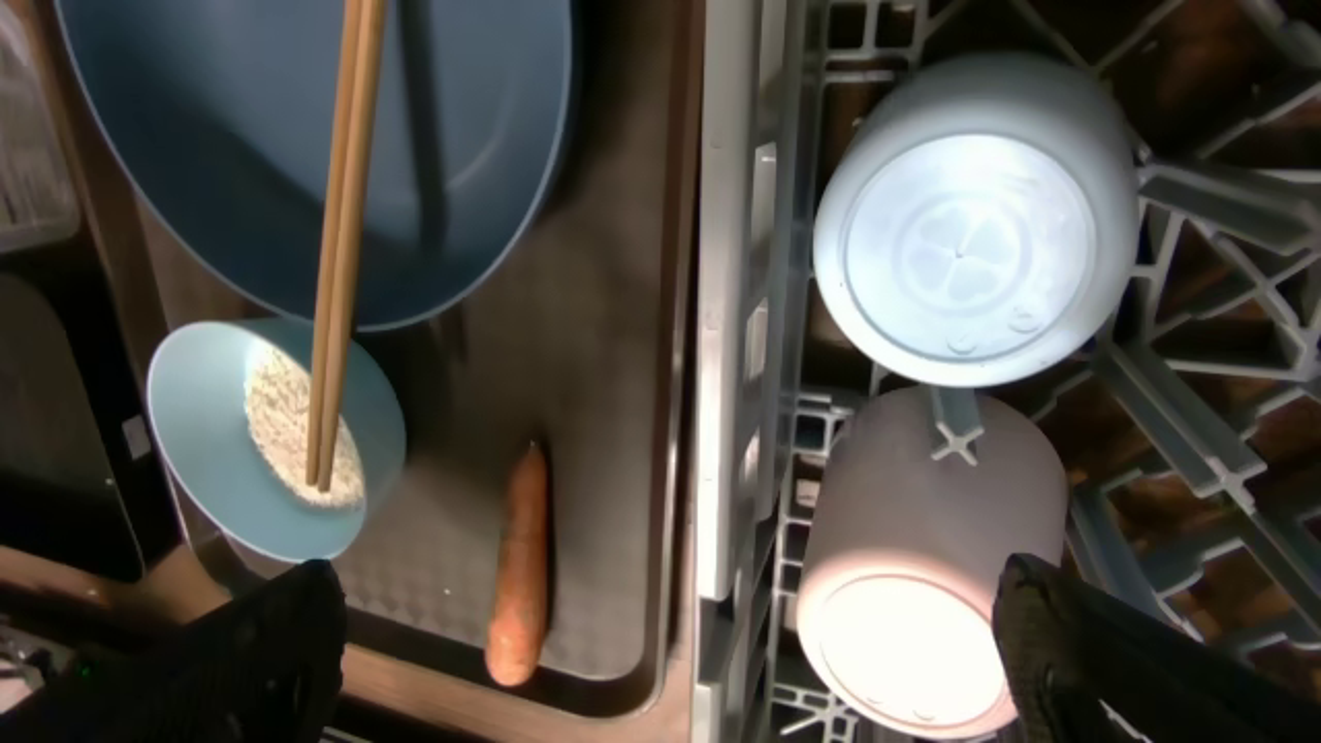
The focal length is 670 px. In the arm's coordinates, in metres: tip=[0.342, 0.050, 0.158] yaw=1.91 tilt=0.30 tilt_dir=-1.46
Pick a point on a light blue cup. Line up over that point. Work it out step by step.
Light blue cup: pixel (209, 353)
Where the gripper would land: (744, 410)
Error right in the image ~ -0.250 m
Error up in the image ~ -0.033 m (measured in the arm's xy plane; from this camera angle, the point appears above the landing spot)
Image right, in the arm's axes = (cos(yaw), sin(yaw)) = (cos(1.91), sin(1.91)) = (-0.333, 0.943)
Image up, in the arm's axes = (-sin(yaw), cos(yaw)) = (-0.943, -0.333)
Move = error right * image right + error up * image up = -0.250 * (-0.333, 0.943) + (-0.033) * (-0.943, -0.333) = (0.114, -0.225) m
Goal = tip + move = (0.342, 0.050) + (0.114, -0.225) = (0.456, -0.175) m
Length of the move = sqrt(0.114**2 + (-0.225)**2) = 0.252 m
Lined up before the move (within 0.02 m)? 0.252 >= 0.02, so no
